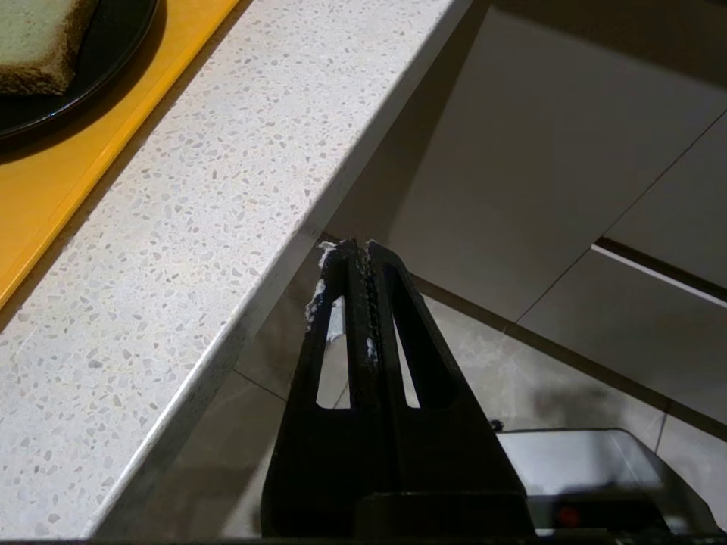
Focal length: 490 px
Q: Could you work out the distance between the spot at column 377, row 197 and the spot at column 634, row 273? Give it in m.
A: approx 0.421 m
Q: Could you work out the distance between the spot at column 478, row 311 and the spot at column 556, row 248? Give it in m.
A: approx 0.374 m
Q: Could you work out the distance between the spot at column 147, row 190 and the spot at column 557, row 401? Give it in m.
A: approx 1.017 m
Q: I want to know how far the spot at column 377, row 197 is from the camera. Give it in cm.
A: Depth: 90.6 cm.
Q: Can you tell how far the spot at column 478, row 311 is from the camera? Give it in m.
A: Roughly 1.138 m.
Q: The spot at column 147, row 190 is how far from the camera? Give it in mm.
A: Maybe 226 mm.
